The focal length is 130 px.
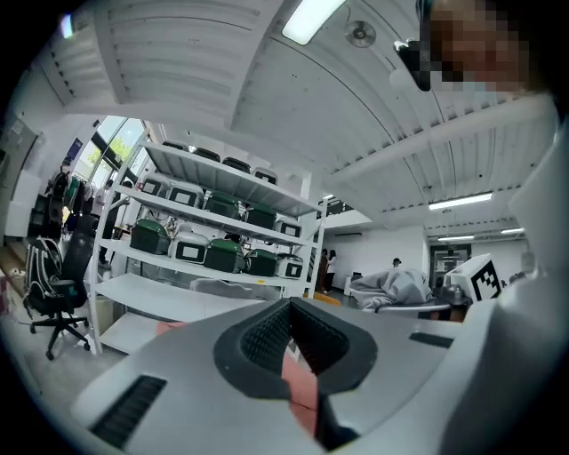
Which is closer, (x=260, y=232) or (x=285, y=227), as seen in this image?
(x=260, y=232)

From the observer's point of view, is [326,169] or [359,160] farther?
[326,169]

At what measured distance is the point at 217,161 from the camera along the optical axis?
1135mm

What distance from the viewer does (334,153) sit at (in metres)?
1.81

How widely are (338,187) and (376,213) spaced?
5.037 feet

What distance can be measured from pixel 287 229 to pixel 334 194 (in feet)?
4.90

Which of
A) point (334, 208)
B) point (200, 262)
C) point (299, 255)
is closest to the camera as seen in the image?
point (200, 262)

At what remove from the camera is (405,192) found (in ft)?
6.95

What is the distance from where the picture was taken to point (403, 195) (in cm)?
222.4

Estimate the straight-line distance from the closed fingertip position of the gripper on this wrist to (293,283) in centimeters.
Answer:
117.8

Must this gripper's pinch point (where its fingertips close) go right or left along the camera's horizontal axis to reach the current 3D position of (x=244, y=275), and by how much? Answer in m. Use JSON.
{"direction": "left", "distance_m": 0.340}

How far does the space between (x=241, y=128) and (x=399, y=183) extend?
9.102 feet

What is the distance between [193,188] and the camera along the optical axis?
1.00m

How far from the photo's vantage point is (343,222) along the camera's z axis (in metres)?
4.13

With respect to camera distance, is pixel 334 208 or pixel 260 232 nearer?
pixel 260 232

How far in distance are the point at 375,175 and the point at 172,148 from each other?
274.4 centimetres

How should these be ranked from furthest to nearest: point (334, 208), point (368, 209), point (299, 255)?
point (334, 208) > point (368, 209) > point (299, 255)

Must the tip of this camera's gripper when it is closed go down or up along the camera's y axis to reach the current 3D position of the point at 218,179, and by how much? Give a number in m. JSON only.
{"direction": "up", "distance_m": 0.543}

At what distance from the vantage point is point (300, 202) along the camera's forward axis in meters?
1.34

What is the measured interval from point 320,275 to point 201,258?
4.21 meters

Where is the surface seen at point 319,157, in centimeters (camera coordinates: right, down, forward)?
(53.4, -115.2, 197.9)

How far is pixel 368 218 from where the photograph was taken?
3140 millimetres

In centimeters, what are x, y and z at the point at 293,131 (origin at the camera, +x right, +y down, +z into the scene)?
(10.1, -133.9, 159.0)

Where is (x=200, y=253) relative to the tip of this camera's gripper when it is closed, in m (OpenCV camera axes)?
(-0.713, 0.149, 0.875)

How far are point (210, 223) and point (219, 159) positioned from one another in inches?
27.06

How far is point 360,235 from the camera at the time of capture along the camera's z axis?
4.41 metres

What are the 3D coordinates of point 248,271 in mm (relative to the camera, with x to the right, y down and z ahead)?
(-328, 368, 1109)
